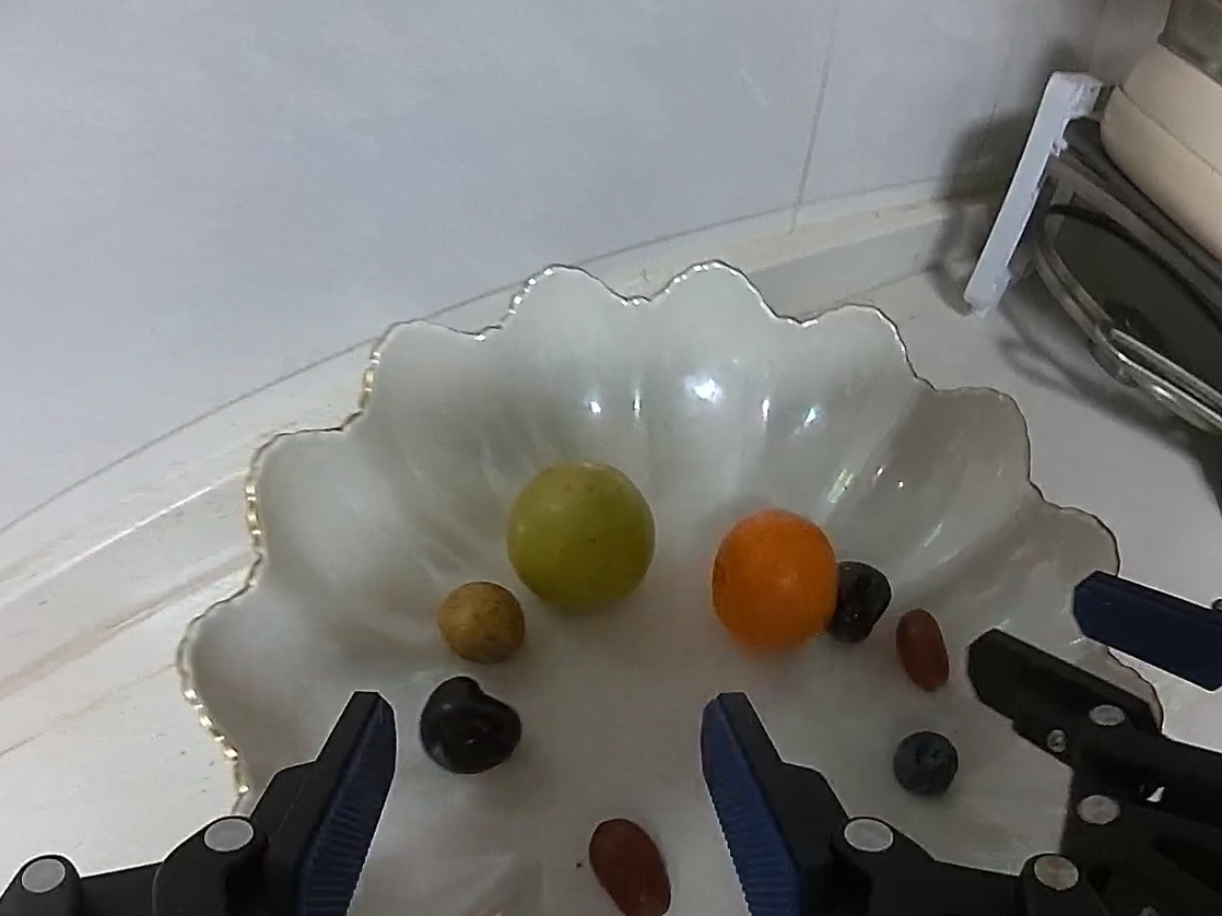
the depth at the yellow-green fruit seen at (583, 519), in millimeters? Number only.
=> 206
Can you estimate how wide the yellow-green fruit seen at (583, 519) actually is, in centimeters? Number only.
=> 4.7
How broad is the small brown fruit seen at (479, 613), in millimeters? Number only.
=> 28
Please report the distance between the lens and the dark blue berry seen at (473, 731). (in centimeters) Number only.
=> 18.8
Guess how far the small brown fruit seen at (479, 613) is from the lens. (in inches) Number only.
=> 8.2
